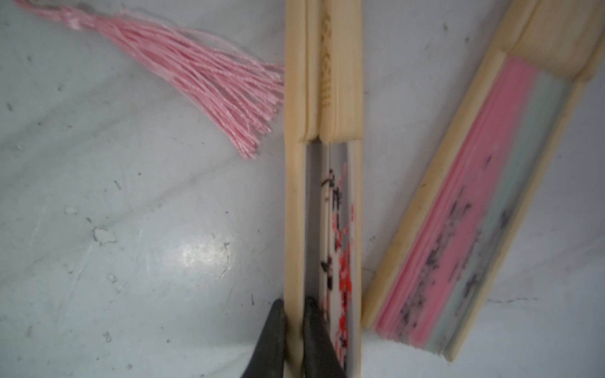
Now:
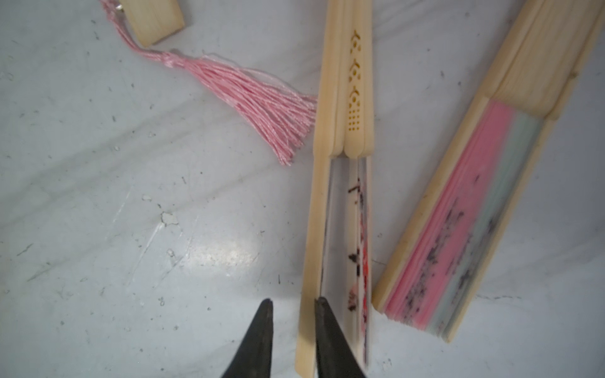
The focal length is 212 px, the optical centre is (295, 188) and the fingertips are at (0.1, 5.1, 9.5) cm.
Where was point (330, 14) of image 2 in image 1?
out of view
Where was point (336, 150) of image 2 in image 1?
[309, 133]
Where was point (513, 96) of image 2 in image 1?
[536, 50]
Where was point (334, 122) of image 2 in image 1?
[305, 95]
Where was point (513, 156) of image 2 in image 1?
[533, 130]
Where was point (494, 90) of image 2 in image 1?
[514, 42]
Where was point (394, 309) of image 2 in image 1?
[386, 325]
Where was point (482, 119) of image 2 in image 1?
[497, 83]
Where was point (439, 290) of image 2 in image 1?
[441, 300]
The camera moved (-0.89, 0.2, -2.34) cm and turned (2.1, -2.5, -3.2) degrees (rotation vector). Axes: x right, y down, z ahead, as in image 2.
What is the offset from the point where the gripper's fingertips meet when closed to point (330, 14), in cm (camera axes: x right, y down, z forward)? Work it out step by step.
Match in image 1: out of view, so can't triangulate
Depth ≈ 8.9 cm
Right of the camera ≈ 1.5 cm
Down from the camera ≈ -6.9 cm
From the fingertips = (right, down, depth) - fingertips = (1.5, -6.9, 8.9) - (0.1, 5.1, 9.5) = (1.4, -12.0, -0.6) cm
If I closed now, would that point be between the fingertips? no
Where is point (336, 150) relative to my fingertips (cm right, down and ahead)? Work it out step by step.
Match in image 1: (309, 133)
Lens distortion: small
Corrected for the turn = (309, 133) rotated by (-2.1, 2.5, 3.2) degrees = (321, 142)
Parallax in x = 321 - 336 = -15 px
Pixels from centre = 321 - 295 = 26 px
Depth = (focal length × move right - pixels from centre × move ahead) / parallax = (212 × (-0.89) - 26 × (-2.34)) / (-15) = (-188.68 - (-60.84)) / (-15) = -127.84 / (-15) = 8.5 cm
Right of the camera = (x - centre x) × depth / focal length = (336 - 295) × 8.5 / 212 = 1.6 cm
Down from the camera = (y - centre y) × depth / focal length = (150 - 188) × 8.5 / 212 = -1.5 cm
From the fingertips = (right, down, depth) - fingertips = (1.6, -1.5, 8.5) - (0.1, 5.1, 9.5) = (1.5, -6.6, -1.0) cm
If I closed now, would that point be between the fingertips? no
